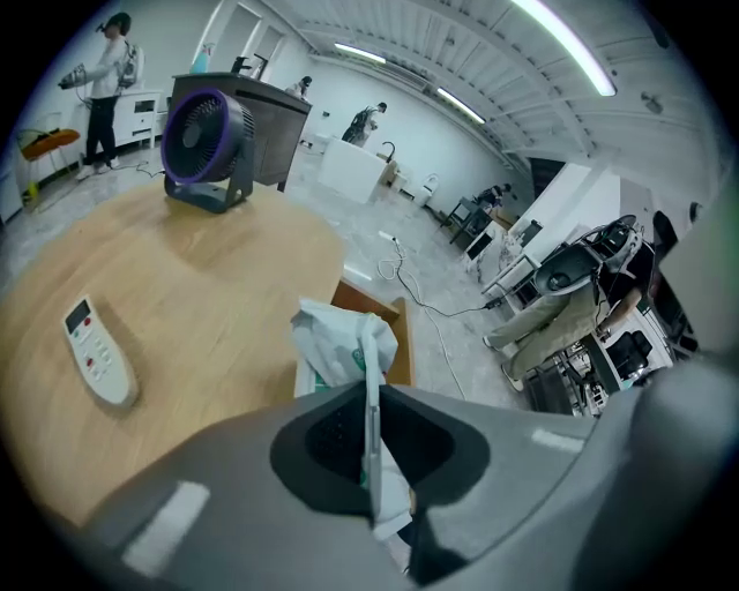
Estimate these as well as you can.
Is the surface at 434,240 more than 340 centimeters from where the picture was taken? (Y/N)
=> N
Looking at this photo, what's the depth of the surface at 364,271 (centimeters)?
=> 111.6
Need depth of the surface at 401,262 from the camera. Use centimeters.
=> 145.5
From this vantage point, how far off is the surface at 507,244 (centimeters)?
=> 189.9
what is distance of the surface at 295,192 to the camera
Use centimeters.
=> 140.3
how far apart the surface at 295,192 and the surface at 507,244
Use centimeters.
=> 257.2
